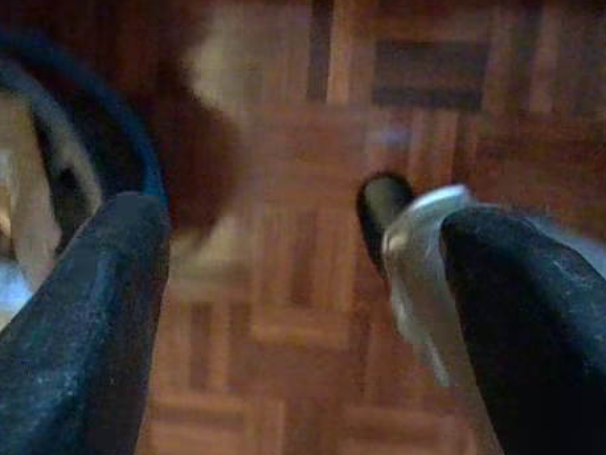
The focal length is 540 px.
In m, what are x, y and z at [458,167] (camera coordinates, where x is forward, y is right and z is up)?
(0.632, 0.180, 0.070)

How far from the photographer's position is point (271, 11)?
590mm

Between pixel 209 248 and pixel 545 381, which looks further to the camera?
pixel 209 248

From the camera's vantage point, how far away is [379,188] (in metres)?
0.610

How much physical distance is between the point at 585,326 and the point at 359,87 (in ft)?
1.871

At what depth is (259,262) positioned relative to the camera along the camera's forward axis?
661 millimetres

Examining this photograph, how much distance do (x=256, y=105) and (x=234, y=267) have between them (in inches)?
7.89

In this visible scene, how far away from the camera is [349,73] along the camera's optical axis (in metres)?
0.606

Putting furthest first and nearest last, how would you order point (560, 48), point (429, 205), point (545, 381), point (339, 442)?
point (339, 442), point (560, 48), point (429, 205), point (545, 381)

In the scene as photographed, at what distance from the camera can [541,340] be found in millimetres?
71

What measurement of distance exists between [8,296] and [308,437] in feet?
1.430

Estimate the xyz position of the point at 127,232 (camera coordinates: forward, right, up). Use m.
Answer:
(0.079, -0.026, -0.001)

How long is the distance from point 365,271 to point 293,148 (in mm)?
172

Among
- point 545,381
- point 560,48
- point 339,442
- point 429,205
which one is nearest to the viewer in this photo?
point 545,381

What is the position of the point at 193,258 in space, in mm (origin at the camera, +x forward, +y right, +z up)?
(662, -136, -39)

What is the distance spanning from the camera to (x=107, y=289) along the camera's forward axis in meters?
0.066

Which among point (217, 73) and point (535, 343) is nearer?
point (535, 343)

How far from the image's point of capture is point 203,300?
67.5cm

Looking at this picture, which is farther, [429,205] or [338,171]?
[338,171]

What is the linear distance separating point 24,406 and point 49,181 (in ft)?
1.239

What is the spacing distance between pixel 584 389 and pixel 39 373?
0.198 ft

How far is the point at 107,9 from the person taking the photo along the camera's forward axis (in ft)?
1.945

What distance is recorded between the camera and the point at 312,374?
27.26 inches
